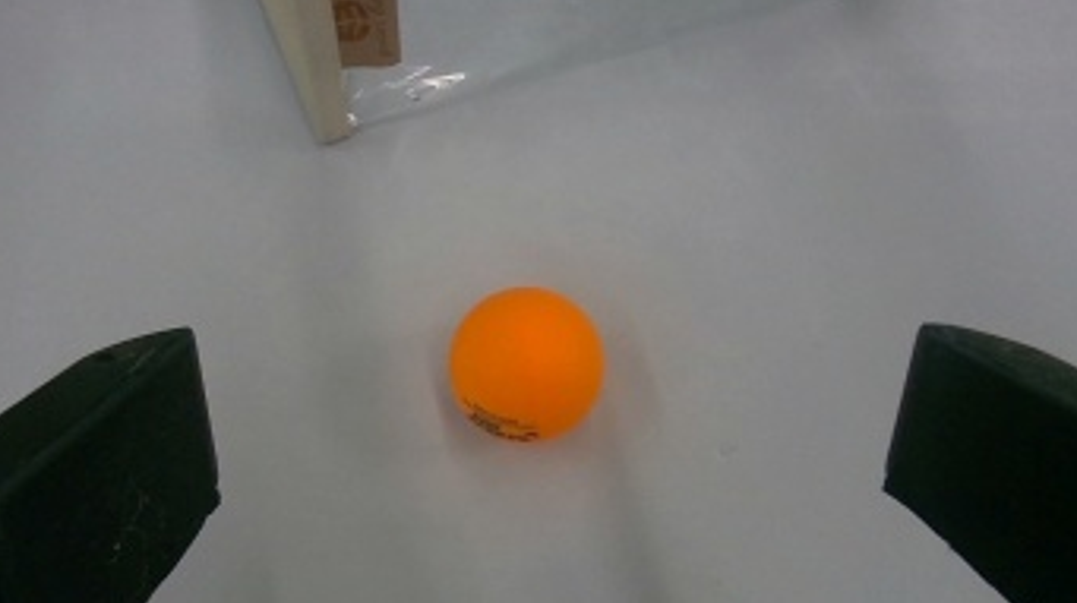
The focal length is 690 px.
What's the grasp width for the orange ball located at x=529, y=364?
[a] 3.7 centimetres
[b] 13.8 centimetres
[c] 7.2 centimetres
[a]
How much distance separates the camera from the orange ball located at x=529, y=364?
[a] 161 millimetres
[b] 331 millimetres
[a]
